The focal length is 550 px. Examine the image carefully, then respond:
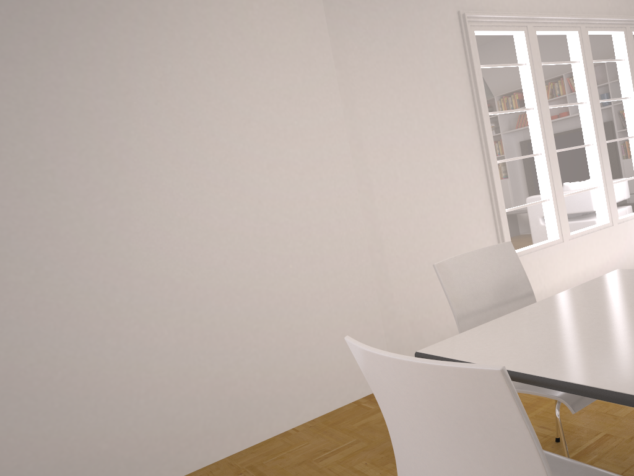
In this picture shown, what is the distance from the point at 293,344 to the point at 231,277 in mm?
558

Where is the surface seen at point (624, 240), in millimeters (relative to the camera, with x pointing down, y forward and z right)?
(134, 5384, 3015)

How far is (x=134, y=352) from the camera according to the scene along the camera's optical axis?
8.98 feet

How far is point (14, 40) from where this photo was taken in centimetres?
254

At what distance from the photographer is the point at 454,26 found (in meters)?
4.32

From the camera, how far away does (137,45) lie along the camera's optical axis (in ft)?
9.30

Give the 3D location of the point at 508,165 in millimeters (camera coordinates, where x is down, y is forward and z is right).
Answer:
(-516, 4627, 1610)

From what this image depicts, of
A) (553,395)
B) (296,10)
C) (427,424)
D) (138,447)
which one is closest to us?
(427,424)

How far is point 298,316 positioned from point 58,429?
1.35 m

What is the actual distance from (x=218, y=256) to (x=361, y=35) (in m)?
1.91

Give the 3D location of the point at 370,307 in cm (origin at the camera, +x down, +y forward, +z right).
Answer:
(52, 351, 34)

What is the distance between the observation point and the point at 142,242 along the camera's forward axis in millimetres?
2791

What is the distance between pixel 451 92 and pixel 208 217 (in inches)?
90.5

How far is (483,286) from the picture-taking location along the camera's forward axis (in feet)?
7.55

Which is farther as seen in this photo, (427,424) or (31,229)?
(31,229)

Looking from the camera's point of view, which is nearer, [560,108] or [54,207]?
[54,207]

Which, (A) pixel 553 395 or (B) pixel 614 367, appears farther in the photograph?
(A) pixel 553 395

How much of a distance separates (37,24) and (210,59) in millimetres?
856

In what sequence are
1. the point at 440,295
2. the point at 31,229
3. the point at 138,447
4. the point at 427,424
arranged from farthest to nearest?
1. the point at 440,295
2. the point at 138,447
3. the point at 31,229
4. the point at 427,424

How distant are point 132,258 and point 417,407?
1.98 meters

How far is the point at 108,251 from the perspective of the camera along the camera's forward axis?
270cm

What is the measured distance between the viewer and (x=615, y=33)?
561 centimetres

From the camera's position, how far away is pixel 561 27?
5.06 metres
